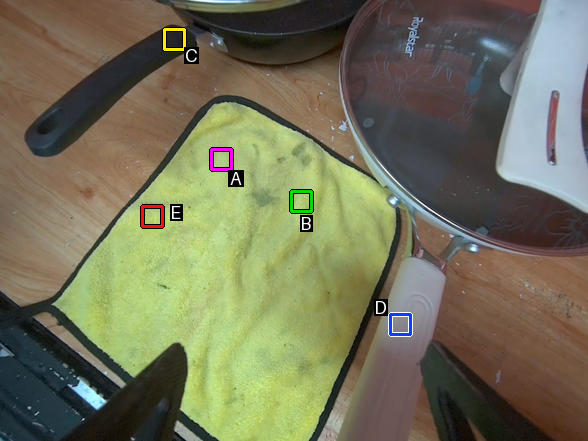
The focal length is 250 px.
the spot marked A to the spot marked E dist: 98mm
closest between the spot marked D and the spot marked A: The spot marked D
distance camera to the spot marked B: 289mm
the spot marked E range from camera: 285mm
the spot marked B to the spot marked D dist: 170mm
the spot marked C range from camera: 251mm
